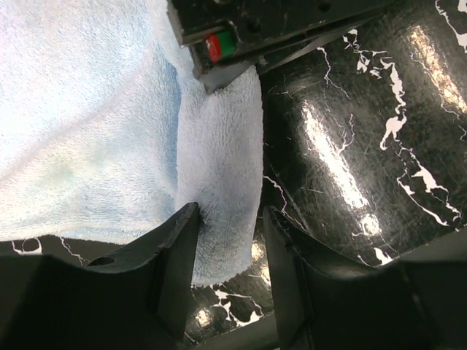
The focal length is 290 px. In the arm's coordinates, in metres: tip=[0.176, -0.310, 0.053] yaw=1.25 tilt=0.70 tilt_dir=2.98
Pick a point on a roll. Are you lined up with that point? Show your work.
Roll: pixel (220, 183)
Spot straight below the gripper: (231, 212)
Offset right in the picture ≈ -0.006 m
Offset up in the picture ≈ 0.016 m
Picture right, in the arm's axes = (cos(yaw), sin(yaw)) = (cos(1.25), sin(1.25)) = (0.315, 0.949)
Picture up, in the arm's axes = (-sin(yaw), cos(yaw)) = (-0.949, 0.315)
Move = offset right × picture right + offset up × picture up = -0.006 × (0.315, 0.949) + 0.016 × (-0.949, 0.315) = (-0.017, -0.001) m
New position = tip + move = (0.176, -0.310) + (-0.017, -0.001) = (0.159, -0.311) m
Length of the move = √((-0.017)² + (-0.001)²) = 0.017 m
Lined up (within 0.02 m)? 0.017 < 0.02, so yes
